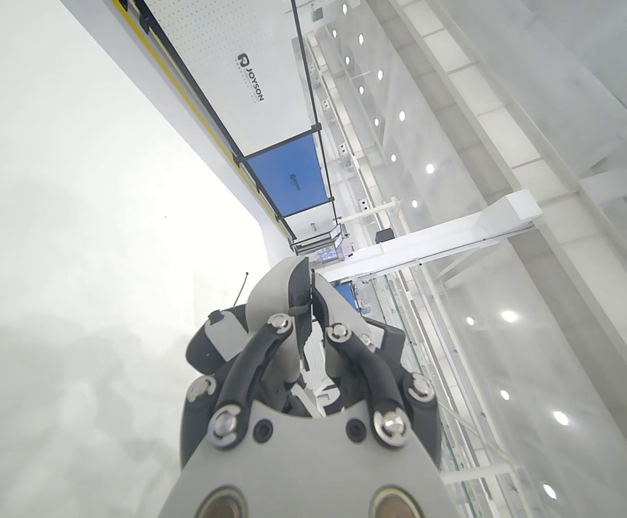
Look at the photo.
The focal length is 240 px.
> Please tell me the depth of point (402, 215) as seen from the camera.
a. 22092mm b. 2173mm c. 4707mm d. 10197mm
c
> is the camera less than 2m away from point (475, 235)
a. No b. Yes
a
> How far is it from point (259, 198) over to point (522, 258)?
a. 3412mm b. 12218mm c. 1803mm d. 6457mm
a
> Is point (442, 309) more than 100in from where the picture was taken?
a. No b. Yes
b
